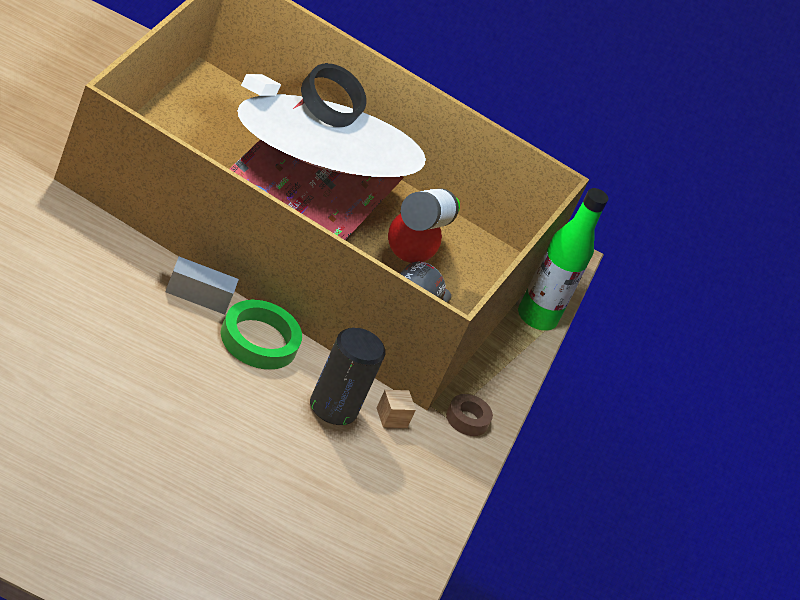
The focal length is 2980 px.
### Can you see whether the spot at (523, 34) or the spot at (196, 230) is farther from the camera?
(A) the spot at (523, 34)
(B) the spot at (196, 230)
A

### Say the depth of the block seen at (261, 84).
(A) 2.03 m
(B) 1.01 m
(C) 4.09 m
C

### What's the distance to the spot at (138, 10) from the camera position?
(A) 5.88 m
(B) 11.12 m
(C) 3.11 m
A

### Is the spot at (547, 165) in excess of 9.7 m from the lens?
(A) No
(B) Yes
A

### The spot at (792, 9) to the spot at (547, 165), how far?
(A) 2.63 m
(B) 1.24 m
A

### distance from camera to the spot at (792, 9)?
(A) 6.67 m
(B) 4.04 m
A

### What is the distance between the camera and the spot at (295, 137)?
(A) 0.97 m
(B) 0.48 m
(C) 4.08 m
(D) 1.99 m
C

